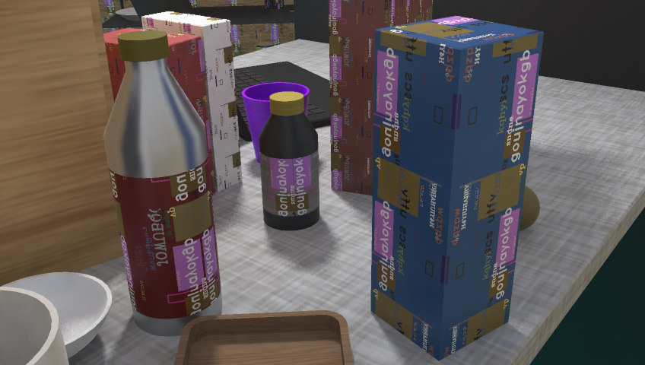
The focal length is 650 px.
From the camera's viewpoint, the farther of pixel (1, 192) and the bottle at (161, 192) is pixel (1, 192).
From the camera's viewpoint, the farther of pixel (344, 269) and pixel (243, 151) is pixel (243, 151).
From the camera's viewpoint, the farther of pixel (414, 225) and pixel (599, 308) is pixel (599, 308).
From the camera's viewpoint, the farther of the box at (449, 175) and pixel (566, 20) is pixel (566, 20).
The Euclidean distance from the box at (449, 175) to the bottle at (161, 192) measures 18 cm.
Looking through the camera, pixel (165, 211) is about 42 cm away.
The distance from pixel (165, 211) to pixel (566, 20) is 81 cm.
